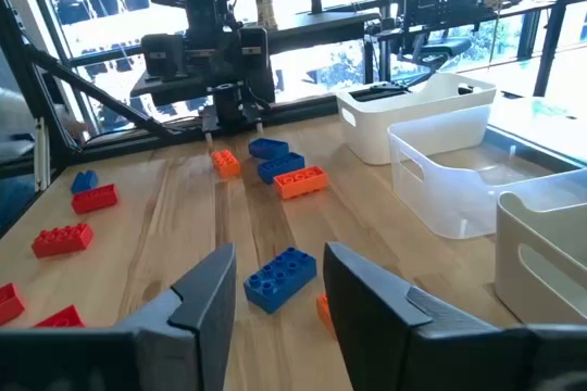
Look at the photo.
If the arm drove the camera straight at either of the blue block at (285, 275) or the orange block at (302, 180) at the same speed, which would leave less time to stop before impact?
the blue block
Swinging the camera to the right, is the red block at (67, 239) lost from view earlier or later than the middle of the current shot?
earlier
If the red block at (67, 239) tows the orange block at (302, 180) behind it, which way is the pair heading in the image, left or right?
left
Counting pixel rows from the top of the image, which of the red block at (67, 239) or the orange block at (302, 180) has the lower row index?
the orange block
